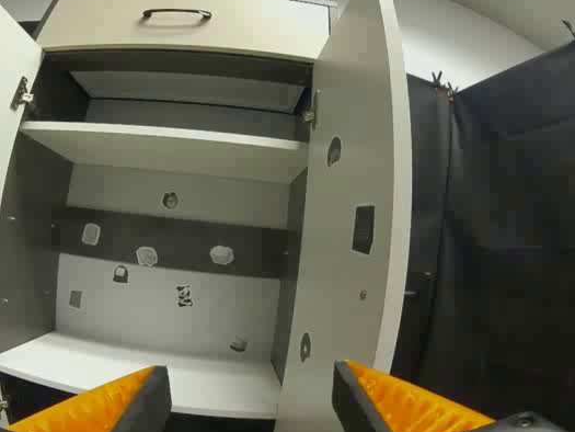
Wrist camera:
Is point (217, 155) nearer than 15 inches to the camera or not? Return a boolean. false
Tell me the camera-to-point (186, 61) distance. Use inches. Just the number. 20.4
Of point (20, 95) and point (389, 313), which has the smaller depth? point (389, 313)
